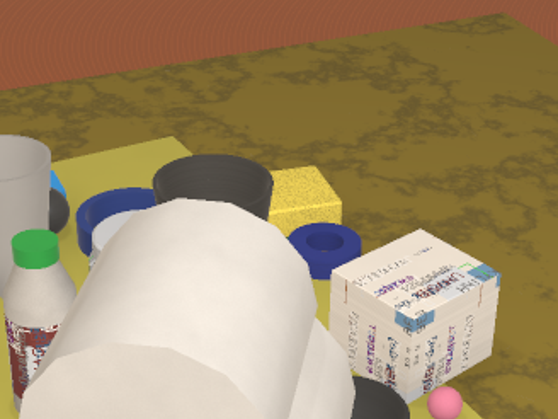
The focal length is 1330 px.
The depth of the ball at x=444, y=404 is 36.4 in.
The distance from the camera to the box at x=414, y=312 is 36.3 in.
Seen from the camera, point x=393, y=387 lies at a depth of 37.7 in.
